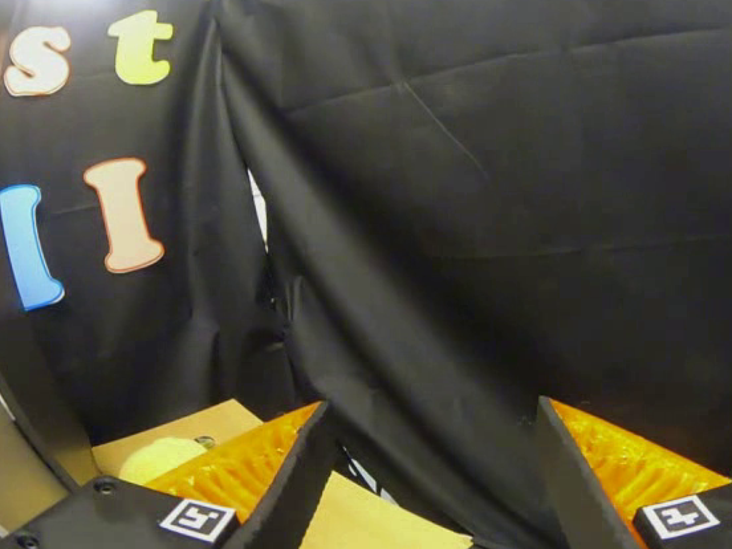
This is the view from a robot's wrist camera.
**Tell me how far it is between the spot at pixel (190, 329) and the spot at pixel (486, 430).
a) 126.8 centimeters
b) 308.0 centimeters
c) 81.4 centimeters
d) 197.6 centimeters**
c

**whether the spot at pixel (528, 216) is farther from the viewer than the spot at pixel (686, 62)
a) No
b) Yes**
b

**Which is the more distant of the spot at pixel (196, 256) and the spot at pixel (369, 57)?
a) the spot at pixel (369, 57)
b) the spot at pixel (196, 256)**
b

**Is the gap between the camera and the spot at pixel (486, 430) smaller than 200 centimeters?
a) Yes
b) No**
a

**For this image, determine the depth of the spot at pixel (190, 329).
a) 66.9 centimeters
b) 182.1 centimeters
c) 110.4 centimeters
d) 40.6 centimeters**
c

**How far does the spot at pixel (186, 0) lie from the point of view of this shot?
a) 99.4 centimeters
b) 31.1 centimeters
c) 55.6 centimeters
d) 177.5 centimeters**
a

